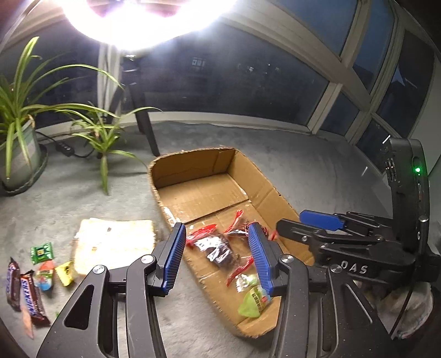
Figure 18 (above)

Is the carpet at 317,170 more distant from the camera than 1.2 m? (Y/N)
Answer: N
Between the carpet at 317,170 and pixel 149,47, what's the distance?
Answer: 0.57 m
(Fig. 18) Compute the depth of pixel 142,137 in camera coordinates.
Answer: 0.36 m
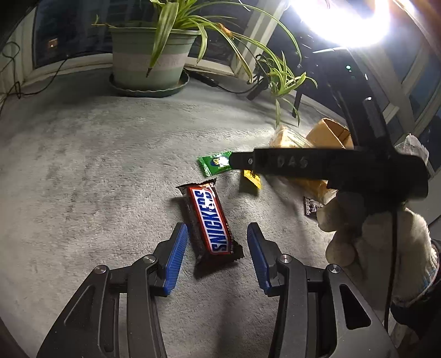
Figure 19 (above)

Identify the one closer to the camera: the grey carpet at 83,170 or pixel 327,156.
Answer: pixel 327,156
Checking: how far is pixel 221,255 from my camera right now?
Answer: 0.12 m
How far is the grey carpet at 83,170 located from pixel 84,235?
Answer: 0.07 m
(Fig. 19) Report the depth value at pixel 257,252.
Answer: 0.09 m
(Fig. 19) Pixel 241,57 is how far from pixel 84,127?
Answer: 0.22 m
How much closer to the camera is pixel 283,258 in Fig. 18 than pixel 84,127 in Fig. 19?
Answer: 0.09 m
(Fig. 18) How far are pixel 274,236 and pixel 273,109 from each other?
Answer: 0.52 m
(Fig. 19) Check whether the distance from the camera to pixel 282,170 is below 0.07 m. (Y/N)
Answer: N
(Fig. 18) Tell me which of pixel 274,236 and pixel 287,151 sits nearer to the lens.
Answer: pixel 274,236
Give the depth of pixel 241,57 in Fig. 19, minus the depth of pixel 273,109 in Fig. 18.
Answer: -0.44 m
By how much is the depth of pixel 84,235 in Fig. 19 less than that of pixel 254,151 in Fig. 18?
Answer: 0.35 m
